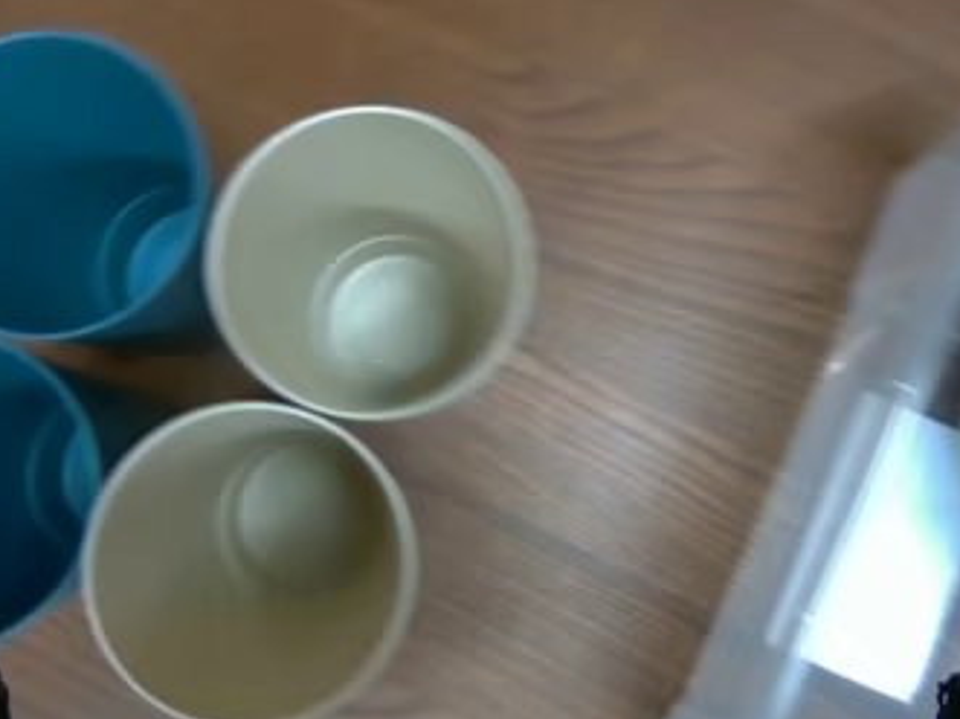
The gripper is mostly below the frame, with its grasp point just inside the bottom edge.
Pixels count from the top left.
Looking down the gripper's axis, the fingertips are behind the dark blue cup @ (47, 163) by 10 inches.
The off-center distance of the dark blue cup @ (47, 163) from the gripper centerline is 6 inches left.
